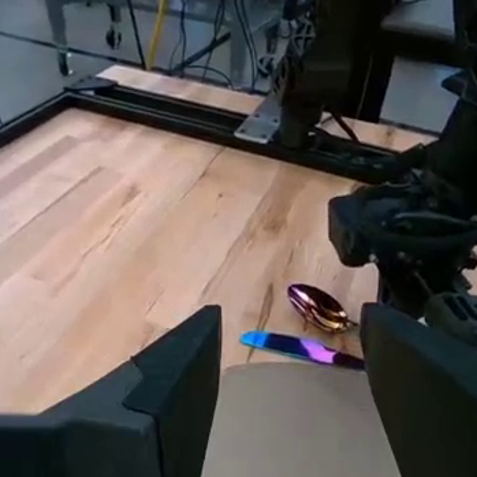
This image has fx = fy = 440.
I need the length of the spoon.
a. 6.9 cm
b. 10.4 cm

a

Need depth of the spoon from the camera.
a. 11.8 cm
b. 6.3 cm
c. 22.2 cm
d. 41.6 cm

d

